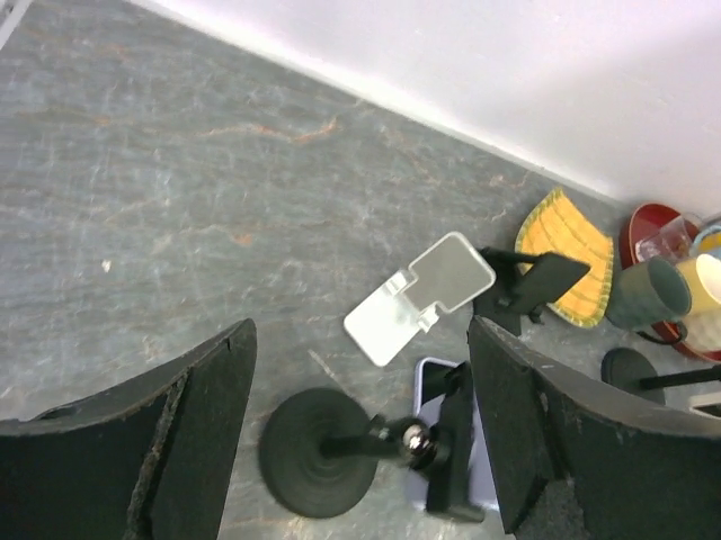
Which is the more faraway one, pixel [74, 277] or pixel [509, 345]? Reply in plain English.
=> That would be pixel [74, 277].
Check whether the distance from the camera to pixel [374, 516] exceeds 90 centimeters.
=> No.
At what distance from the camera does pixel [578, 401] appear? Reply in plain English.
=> Its depth is about 7.8 centimeters.
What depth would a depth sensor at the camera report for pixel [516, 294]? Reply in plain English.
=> 50.7 centimeters or so.
